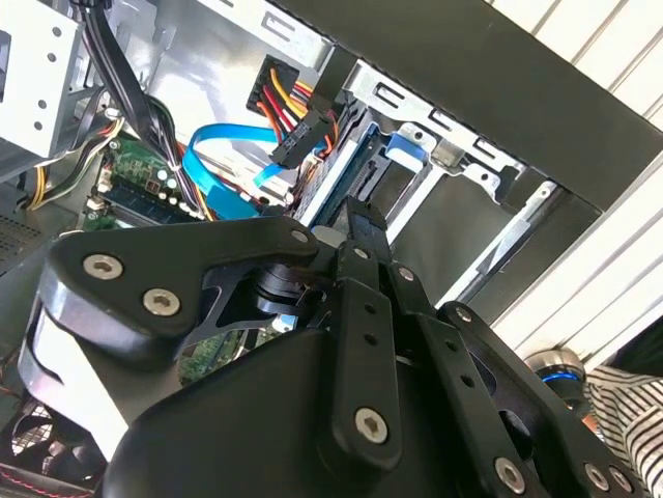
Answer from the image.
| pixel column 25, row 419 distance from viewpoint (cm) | 34 |
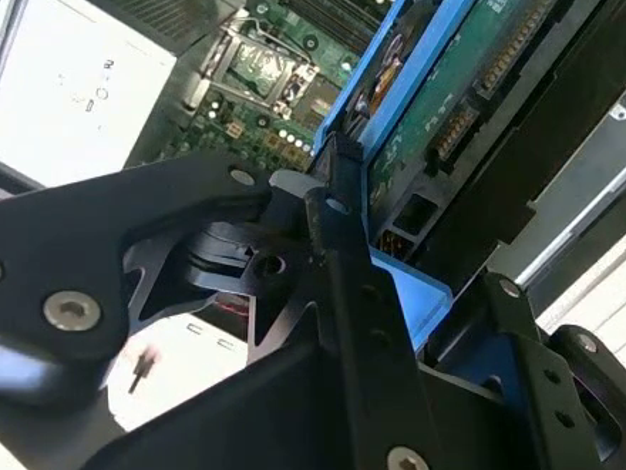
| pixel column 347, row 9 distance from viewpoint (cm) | 40 |
